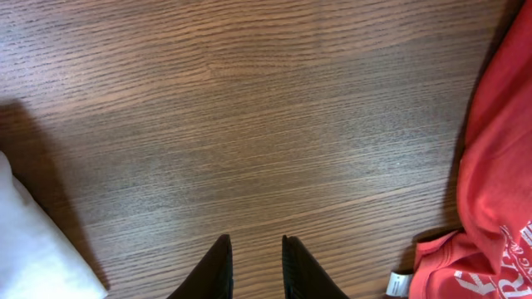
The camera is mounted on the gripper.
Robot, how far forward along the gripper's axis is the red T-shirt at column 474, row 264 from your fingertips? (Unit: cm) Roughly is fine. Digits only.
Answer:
11
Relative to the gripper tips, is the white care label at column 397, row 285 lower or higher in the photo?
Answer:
lower
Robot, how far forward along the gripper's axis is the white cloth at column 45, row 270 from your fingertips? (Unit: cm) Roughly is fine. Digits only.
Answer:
8
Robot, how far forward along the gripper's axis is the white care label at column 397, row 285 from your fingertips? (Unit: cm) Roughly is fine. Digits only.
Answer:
12
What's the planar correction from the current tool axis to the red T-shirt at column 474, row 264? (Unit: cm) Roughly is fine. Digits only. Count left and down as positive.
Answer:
(-19, 13)
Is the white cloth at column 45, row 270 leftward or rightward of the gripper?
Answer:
left
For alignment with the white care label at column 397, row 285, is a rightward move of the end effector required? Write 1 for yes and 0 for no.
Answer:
1
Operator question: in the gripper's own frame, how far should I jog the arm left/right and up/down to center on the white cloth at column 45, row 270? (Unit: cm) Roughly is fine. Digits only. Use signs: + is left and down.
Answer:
(17, 11)
